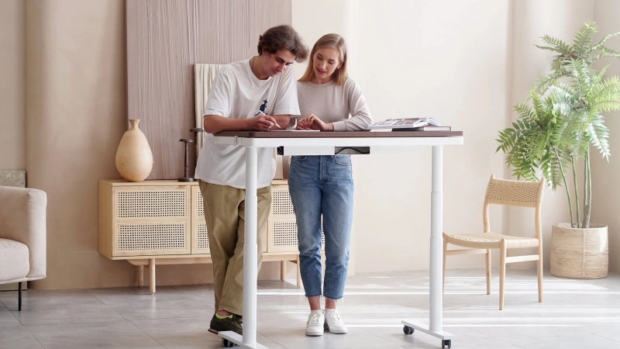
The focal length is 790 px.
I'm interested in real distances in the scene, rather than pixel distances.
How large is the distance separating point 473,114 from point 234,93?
3.12 m

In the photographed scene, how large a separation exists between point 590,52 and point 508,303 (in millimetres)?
2157

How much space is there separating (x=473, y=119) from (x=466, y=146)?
0.22m

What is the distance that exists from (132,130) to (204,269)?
1.12 m

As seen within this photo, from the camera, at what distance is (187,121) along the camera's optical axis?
5.29 metres

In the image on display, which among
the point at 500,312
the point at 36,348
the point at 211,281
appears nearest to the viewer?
the point at 36,348

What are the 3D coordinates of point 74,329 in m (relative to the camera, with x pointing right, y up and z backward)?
(-1.19, -0.79, -4.00)

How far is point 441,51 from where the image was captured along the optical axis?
6.14 meters

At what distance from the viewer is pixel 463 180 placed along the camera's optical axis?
6262 millimetres

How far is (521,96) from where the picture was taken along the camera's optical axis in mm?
6277

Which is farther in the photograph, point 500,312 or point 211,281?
point 211,281

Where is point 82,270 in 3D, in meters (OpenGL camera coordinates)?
(-1.49, -0.63, -5.18)

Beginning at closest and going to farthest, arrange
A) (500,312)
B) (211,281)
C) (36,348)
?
1. (36,348)
2. (500,312)
3. (211,281)

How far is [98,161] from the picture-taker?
5188mm

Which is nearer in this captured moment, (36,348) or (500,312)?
(36,348)

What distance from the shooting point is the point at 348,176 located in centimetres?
380

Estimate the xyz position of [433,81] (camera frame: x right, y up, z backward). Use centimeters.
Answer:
(96, 72, -612)

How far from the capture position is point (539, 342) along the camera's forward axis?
12.7 ft

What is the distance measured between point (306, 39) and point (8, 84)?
6.62 feet

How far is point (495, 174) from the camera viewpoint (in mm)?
6344

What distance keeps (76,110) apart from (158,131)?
0.54 meters

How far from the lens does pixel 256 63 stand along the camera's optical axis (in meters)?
3.61

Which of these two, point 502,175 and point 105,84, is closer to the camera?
point 105,84
